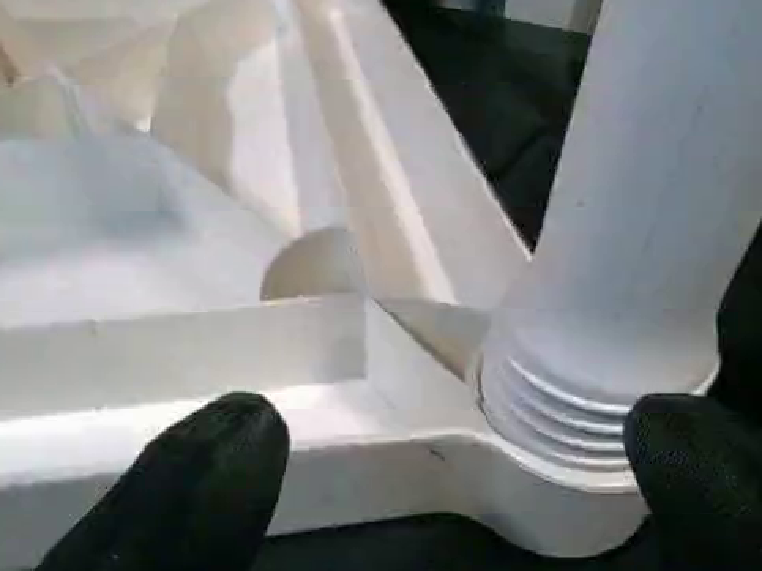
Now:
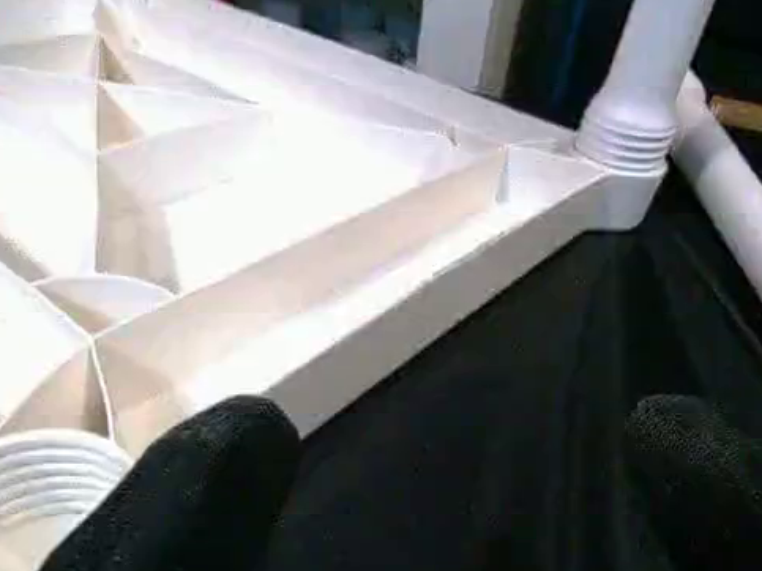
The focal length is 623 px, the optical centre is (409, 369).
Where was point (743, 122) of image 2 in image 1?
out of view
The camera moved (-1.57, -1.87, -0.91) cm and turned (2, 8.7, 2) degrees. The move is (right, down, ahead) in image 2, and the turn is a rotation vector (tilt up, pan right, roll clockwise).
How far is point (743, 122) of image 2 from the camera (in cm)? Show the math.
In image 1: out of view, so can't triangulate
Depth by eye ≈ 51.4 cm
